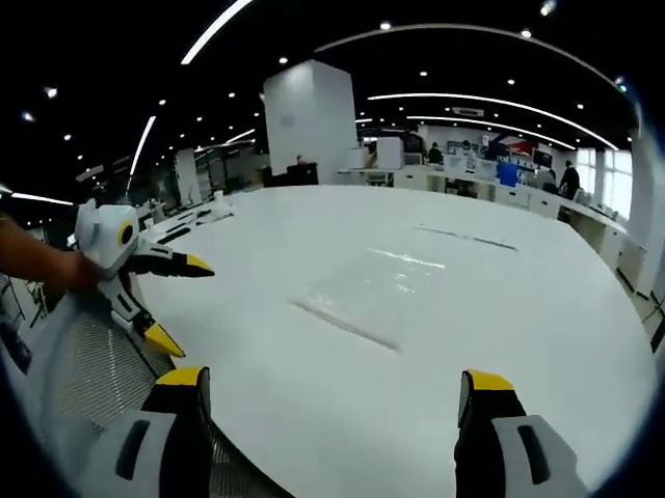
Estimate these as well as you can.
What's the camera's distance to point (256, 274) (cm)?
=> 39.6 cm
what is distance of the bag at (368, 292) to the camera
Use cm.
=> 32.1 cm
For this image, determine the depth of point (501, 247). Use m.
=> 0.420 m
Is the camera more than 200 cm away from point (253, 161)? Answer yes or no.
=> Yes
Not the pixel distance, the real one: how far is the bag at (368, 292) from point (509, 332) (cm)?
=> 21.5 cm
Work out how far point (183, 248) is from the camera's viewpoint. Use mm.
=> 583 mm
